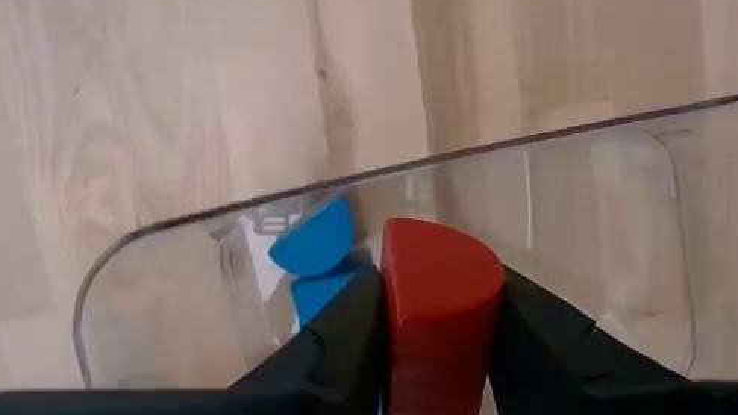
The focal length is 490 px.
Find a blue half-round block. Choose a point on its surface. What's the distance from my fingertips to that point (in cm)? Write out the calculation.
Where the fingertips would meet: pixel (422, 297), depth ≈ 11.0 cm
Blue half-round block: pixel (314, 246), depth ≈ 20.5 cm
Ahead = object depth - fingertip depth = 20.5 - 11.0 = 9.5 cm
Right of the fingertips ≈ -3.6 cm
Down from the fingertips ≈ -0.5 cm
Total distance = sqrt(ahead^2 + right^2 + down^2) = sqrt(9.5^2 + (-3.6)^2 + (-0.5)^2) = 10.2 cm
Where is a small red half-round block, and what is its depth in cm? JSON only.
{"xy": [441, 267], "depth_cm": 9.0}
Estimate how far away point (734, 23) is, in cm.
23.9
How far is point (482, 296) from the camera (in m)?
0.086
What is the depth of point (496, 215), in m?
0.241
